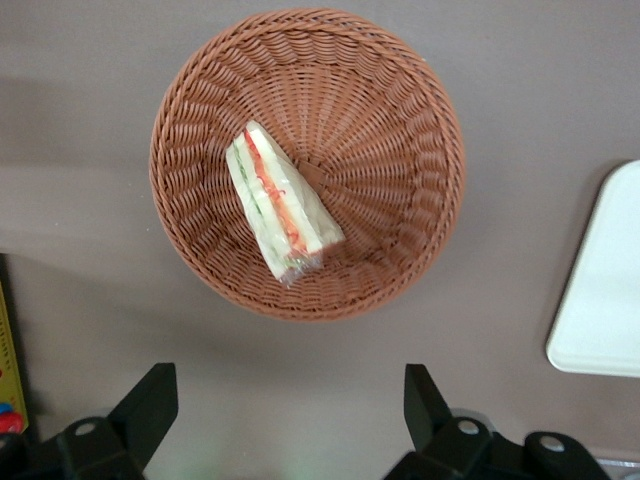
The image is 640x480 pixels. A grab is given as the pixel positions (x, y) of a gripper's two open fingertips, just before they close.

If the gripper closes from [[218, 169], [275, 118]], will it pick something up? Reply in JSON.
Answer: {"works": false, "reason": "slips"}

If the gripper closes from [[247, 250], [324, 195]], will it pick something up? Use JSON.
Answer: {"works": true}

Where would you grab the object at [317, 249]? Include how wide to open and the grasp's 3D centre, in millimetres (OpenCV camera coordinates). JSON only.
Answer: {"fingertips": [[240, 226], [306, 177]], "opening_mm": 75, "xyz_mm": [-44, -37, 337]}

